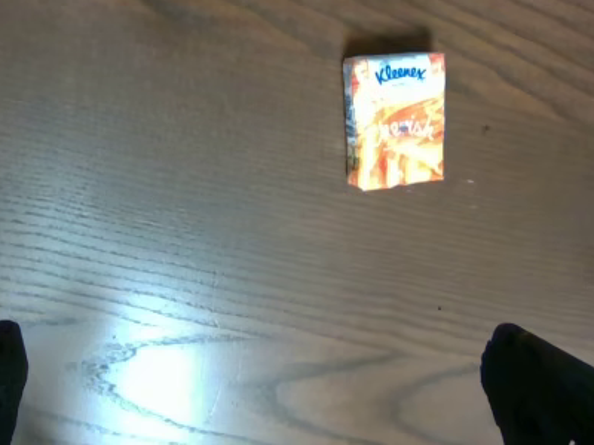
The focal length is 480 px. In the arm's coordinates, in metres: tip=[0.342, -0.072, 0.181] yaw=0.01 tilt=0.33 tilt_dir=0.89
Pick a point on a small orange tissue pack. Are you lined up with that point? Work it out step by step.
Small orange tissue pack: at (394, 83)
Where the gripper would land: (177, 172)
Error right in the picture: about 0.115 m
Error up in the picture: about 0.051 m
Picture right, in the arm's axes = (cos(yaw), sin(yaw)) = (cos(0.01), sin(0.01)) = (1.000, 0.010)
Picture up, in the arm's axes = (-sin(yaw), cos(yaw)) = (-0.010, 1.000)
Move = error right * picture right + error up * picture up = 0.115 * (1.000, 0.010) + 0.051 * (-0.010, 1.000) = (0.114, 0.052) m
New position = tip + move = (0.342, -0.072) + (0.114, 0.052) = (0.456, -0.020) m
Distance to move = sqrt(0.114^2 + 0.052^2) = 0.125 m
Lined up (within 0.02 m)? 0.125 >= 0.02, so no
